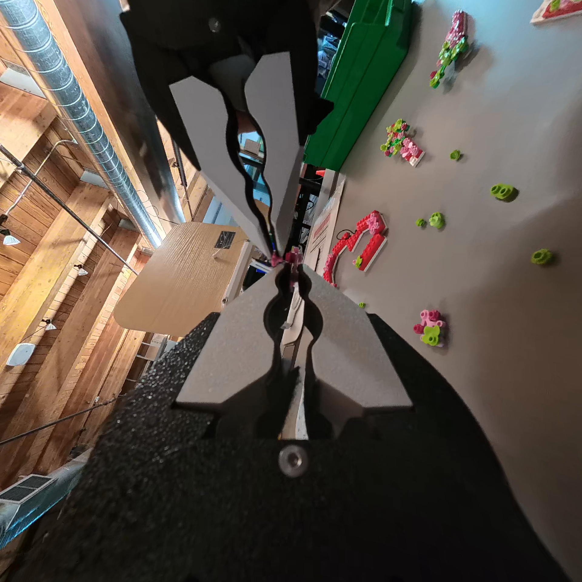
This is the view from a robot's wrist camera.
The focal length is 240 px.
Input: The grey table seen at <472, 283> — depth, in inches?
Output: 6.1
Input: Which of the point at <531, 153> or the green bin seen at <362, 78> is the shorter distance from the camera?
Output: point at <531, 153>
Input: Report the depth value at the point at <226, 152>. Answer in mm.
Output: 132
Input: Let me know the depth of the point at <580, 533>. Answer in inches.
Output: 3.3
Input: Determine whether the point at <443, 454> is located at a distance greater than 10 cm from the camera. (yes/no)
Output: No
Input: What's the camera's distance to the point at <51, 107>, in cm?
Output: 219.7
